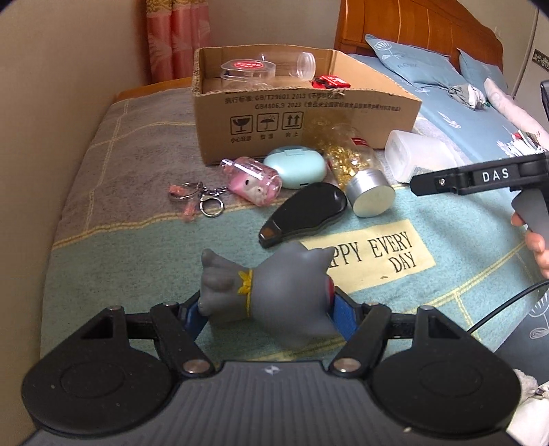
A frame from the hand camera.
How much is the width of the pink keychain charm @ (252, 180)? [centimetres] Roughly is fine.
3 cm.
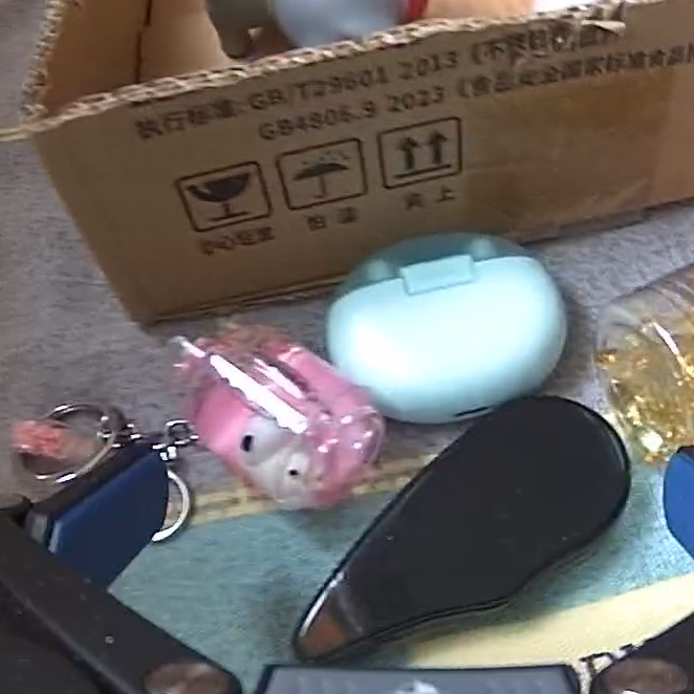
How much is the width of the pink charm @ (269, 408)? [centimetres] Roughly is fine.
3 cm.
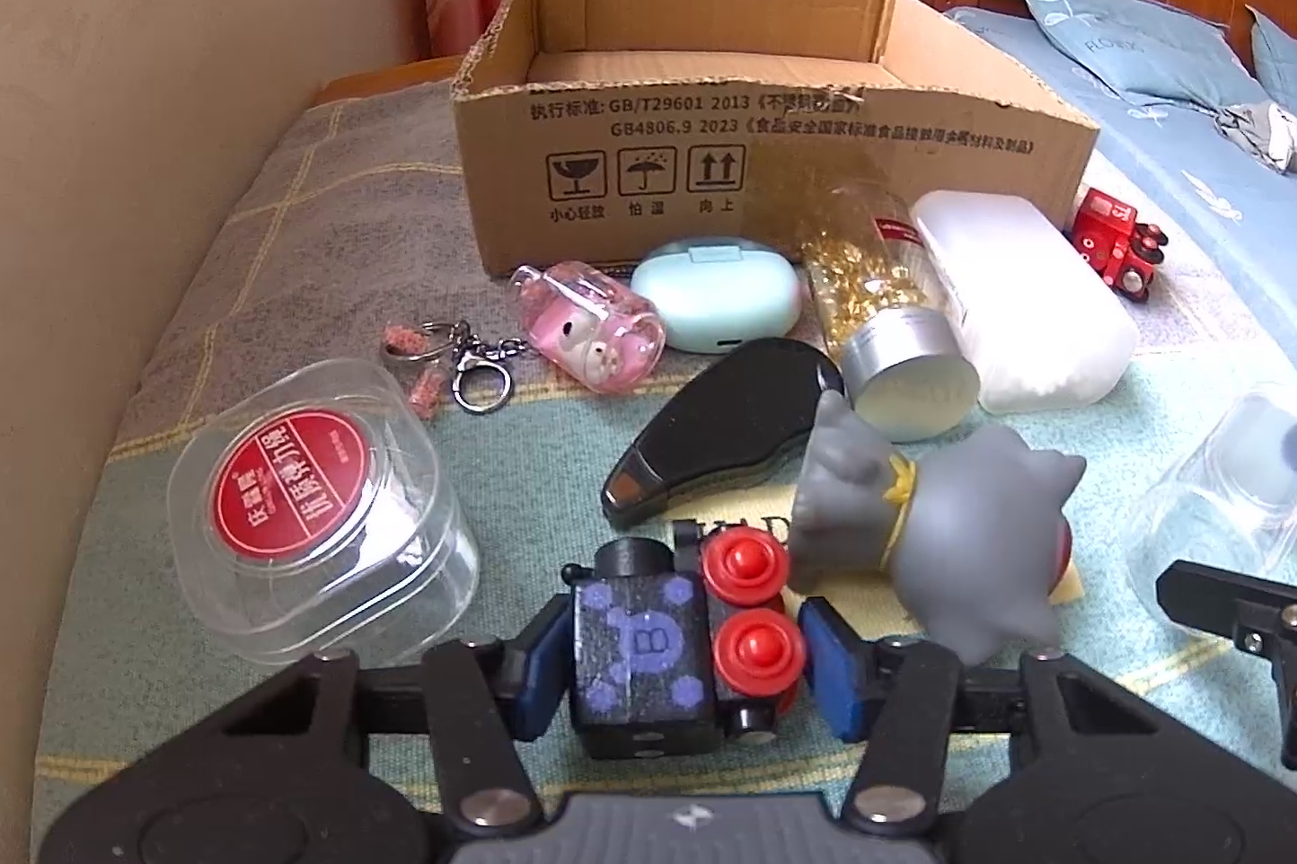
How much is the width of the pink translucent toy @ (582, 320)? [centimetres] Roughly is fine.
3 cm.
